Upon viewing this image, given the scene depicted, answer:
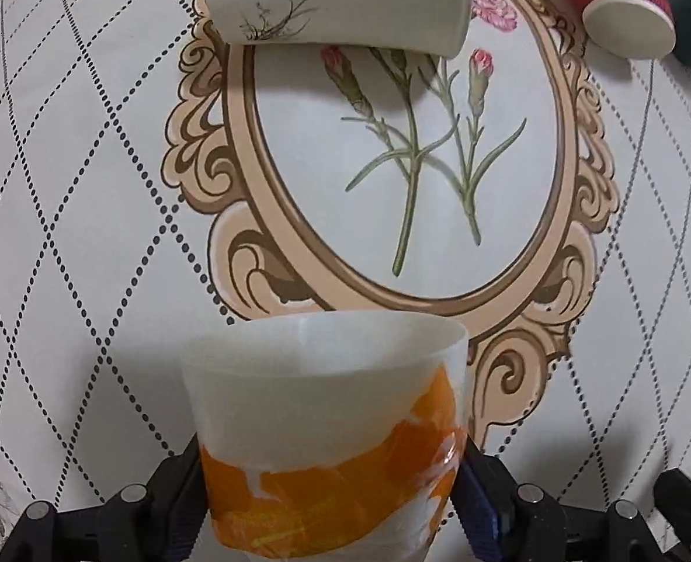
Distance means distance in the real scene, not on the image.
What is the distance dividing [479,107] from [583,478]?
188 millimetres

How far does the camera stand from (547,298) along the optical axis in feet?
0.45

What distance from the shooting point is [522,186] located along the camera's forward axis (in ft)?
0.45

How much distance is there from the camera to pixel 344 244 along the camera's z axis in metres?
0.13

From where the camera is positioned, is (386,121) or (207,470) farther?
(386,121)

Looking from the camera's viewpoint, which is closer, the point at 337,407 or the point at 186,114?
the point at 337,407

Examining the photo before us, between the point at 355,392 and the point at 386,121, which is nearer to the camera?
the point at 355,392

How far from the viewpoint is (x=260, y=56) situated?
0.13 metres

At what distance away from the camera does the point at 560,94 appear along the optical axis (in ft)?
0.46

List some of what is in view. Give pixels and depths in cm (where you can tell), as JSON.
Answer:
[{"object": "round table", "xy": [34, 256], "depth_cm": 12.2}, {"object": "orange band", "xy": [328, 503]}]

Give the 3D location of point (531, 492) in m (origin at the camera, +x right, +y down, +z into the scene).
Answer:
(0.046, 0.049, 0.067)

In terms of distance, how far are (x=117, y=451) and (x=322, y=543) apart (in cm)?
11.7

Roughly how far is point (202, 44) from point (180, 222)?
8.7cm

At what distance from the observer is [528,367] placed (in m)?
0.14

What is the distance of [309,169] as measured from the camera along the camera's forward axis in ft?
0.43

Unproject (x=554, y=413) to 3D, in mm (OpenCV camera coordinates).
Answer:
(96, 57, 135)

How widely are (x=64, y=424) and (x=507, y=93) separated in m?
0.26

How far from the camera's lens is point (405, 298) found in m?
0.13
